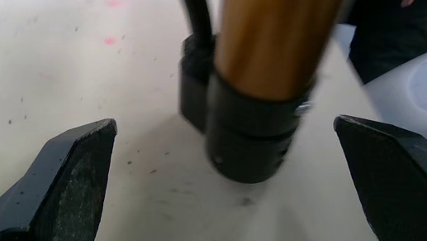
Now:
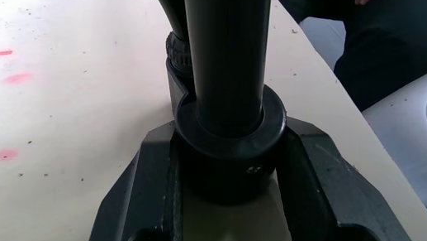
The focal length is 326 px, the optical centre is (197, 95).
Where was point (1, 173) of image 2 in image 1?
[109, 49]
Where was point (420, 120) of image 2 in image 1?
[405, 91]
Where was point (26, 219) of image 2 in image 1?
[125, 69]
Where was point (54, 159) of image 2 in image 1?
[139, 45]
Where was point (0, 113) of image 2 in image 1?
[105, 20]
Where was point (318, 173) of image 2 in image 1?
on the gripper
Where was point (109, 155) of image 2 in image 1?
[172, 46]
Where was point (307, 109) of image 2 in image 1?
hidden
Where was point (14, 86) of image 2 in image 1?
[112, 7]
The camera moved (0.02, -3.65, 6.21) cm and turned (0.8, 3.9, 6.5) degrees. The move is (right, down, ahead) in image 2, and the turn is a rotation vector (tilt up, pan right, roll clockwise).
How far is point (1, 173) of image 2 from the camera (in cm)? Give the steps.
Same point in image 1: (109, 49)
Lens distortion: small
Corrected for the turn = (109, 49) rotated by (-0.8, -3.9, -6.5) degrees = (80, 64)
Disparity in y = 64 − 173 = -109 px
Pixels from centre = 64 − 95 = -31 px
Depth = (focal length × move down − pixels from centre × move ahead) / disparity = (326 × (-3.65) − (-31) × 6.21) / (-109) = (-1189.9 − (-192.51)) / (-109) = -997.39 / (-109) = 9.2 cm
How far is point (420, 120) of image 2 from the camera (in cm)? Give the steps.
Same point in image 1: (405, 91)
Lens distortion: too large to triangulate
Estimated depth ≈ 22.9 cm
